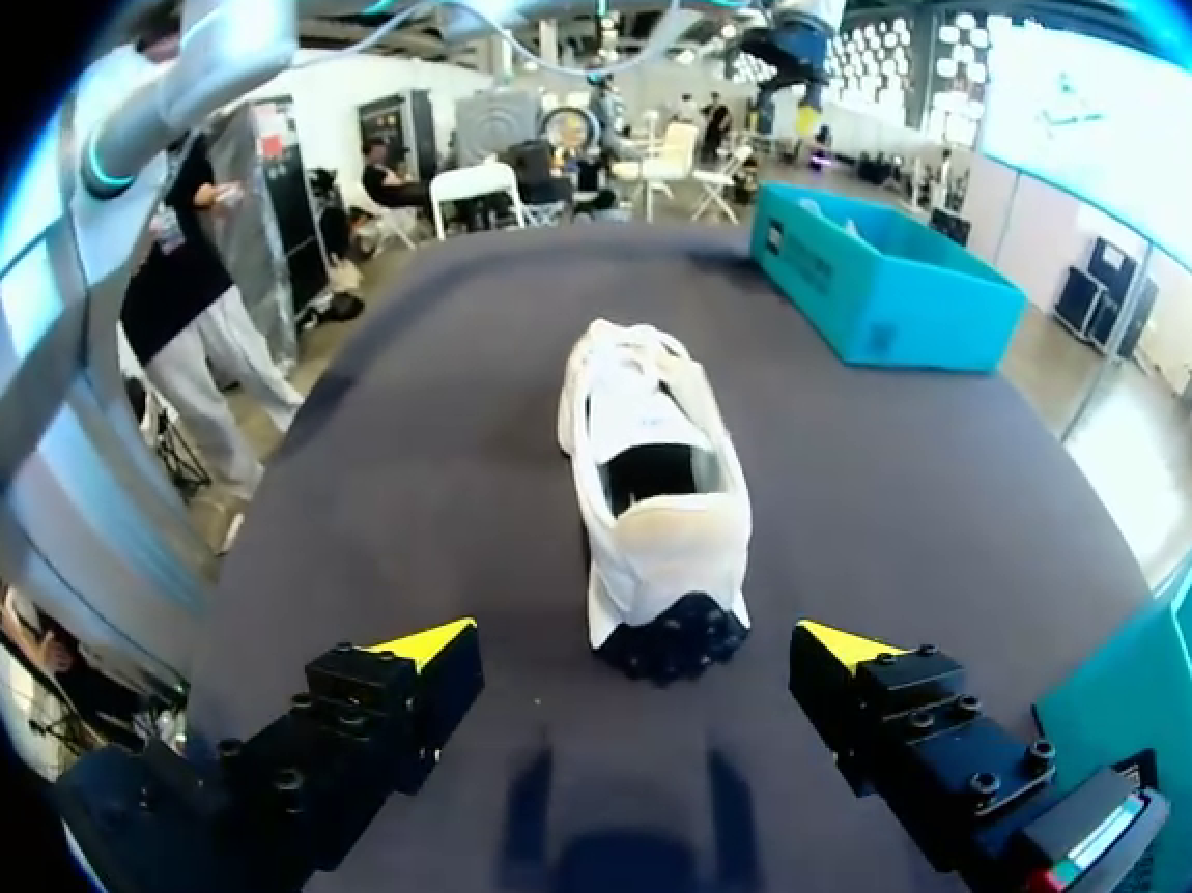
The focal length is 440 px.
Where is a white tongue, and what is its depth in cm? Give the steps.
Pixel: (631, 417)
Edge pixels: (590, 428), (684, 417)
Size in pixels = sqrt((684 - 590)^2 + (428 - 417)^2) = 95 px
Physical size: about 5.3 cm
Distance = focal length * physical size / size in pixels = 440 * 5.3 / 95 = 24.5 cm
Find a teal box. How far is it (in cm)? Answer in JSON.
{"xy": [896, 297], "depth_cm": 39.3}
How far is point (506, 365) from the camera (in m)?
0.44
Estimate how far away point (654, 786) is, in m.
0.19
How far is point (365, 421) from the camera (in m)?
0.38
